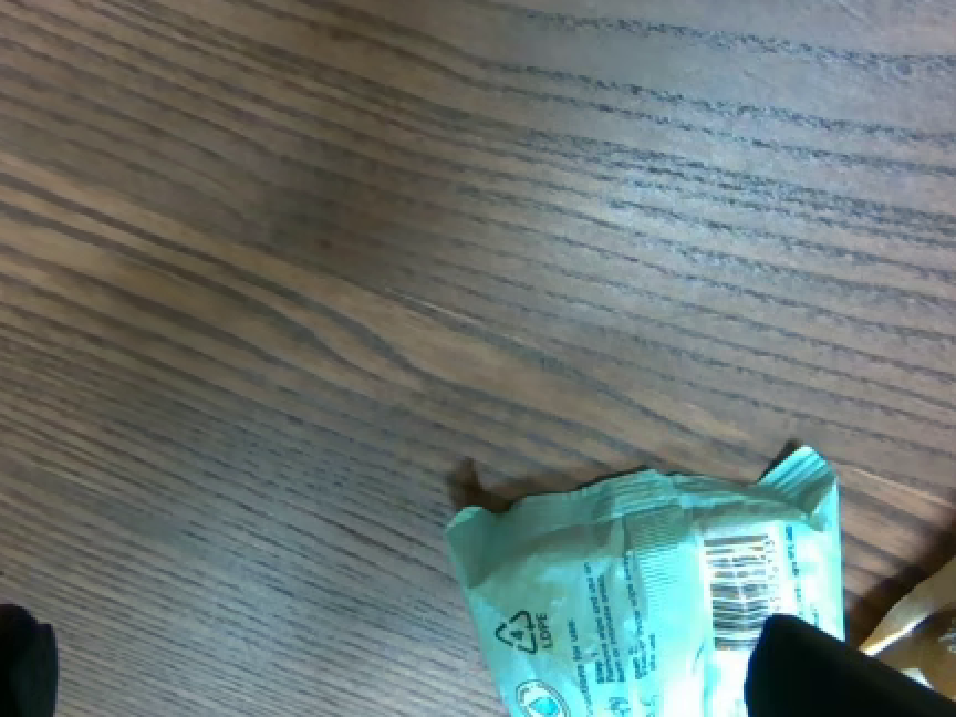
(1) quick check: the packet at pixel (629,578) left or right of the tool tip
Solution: Right, I think.
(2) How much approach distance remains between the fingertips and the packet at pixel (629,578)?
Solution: 48 mm or so.
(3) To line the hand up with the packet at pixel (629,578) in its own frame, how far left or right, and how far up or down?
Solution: Move the gripper 52 mm right and 29 mm down.
